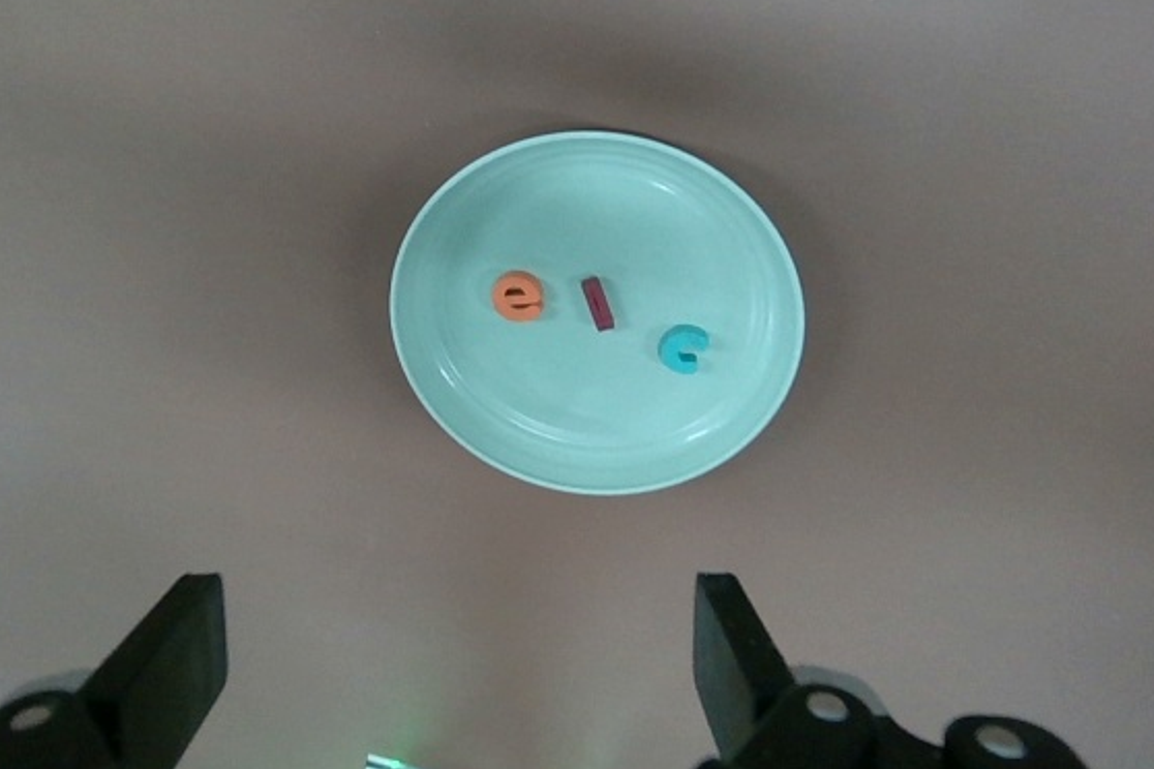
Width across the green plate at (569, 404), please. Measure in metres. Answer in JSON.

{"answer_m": 0.195}

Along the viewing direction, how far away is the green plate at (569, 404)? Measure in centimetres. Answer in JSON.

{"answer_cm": 42.8}

